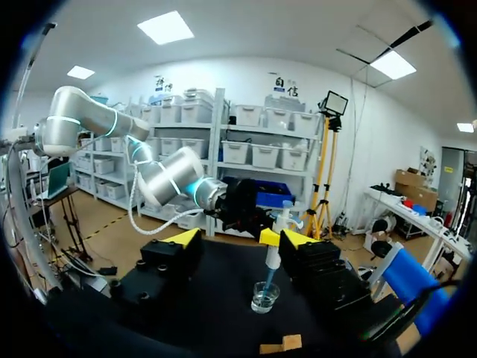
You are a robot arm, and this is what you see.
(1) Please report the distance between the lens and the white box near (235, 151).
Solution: 163.8 cm.
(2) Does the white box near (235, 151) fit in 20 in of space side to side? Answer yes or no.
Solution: Yes.
